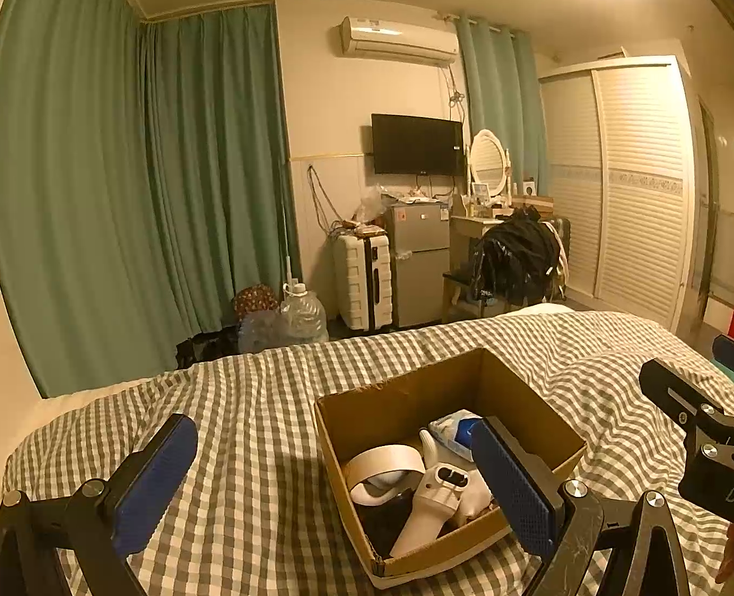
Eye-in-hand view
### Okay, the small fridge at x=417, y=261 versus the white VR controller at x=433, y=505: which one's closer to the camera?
The white VR controller

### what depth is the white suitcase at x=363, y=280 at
Approx. 192 centimeters

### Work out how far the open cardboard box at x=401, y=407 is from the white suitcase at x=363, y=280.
Approx. 158 centimeters

